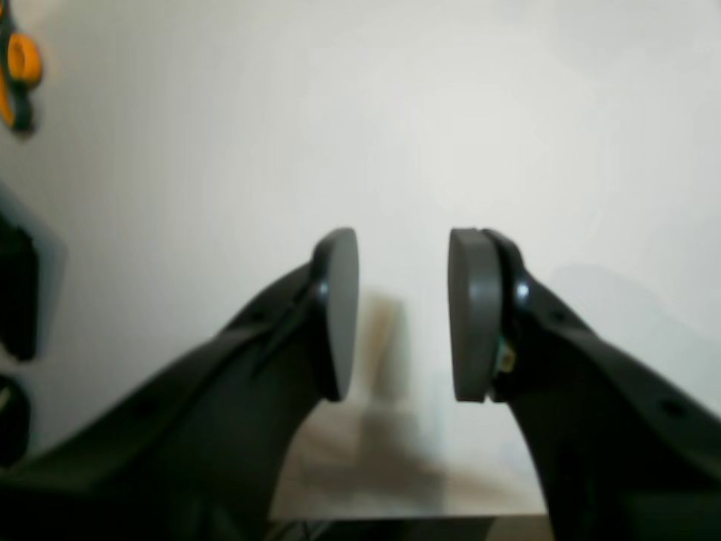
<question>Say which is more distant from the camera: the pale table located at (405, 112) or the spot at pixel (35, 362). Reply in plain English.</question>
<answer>The more distant is the spot at pixel (35, 362).</answer>
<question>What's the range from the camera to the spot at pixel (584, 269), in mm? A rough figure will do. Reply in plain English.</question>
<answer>The camera is 164 mm from the spot at pixel (584, 269).</answer>
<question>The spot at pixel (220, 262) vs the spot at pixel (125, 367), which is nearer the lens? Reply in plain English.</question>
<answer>The spot at pixel (220, 262) is nearer.</answer>
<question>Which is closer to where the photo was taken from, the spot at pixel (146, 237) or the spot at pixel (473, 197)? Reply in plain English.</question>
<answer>It's the spot at pixel (473, 197).</answer>
